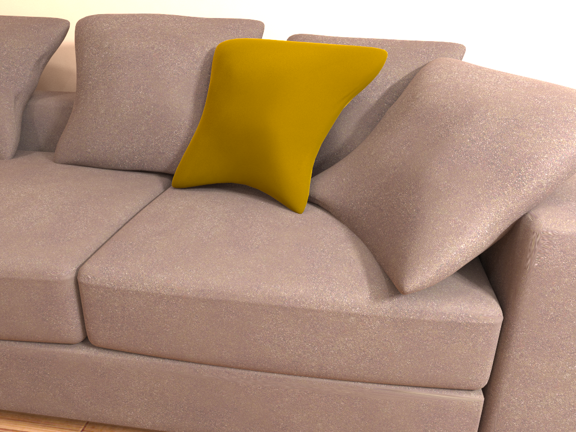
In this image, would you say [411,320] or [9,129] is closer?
[411,320]

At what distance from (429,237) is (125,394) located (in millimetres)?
901

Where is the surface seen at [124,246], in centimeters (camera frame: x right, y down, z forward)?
(-43, 8, 132)

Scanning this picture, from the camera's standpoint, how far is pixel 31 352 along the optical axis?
134cm

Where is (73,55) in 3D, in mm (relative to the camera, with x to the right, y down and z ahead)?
(-1072, -804, 2497)

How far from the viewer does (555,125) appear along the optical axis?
3.50ft

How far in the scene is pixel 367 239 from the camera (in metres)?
1.31

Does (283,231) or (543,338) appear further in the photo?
(283,231)

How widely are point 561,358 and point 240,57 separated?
124cm

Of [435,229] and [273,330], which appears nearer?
[435,229]

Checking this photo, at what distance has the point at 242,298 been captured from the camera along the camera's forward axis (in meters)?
1.17

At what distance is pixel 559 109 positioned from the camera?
3.58 ft

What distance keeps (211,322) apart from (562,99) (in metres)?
0.96

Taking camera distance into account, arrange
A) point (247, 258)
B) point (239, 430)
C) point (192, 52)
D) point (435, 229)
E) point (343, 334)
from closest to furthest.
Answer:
point (435, 229) < point (343, 334) < point (247, 258) < point (239, 430) < point (192, 52)

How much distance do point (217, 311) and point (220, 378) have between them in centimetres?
21

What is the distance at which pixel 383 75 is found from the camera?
5.41 feet

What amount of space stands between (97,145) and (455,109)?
4.22 feet

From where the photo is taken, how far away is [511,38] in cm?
219

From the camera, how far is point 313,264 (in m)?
1.23

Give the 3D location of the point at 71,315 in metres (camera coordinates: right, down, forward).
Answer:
(-0.55, 0.25, 1.27)

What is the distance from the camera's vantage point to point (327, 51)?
1.55 m

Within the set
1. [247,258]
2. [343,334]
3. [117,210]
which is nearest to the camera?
[343,334]

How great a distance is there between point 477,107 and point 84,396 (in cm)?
128
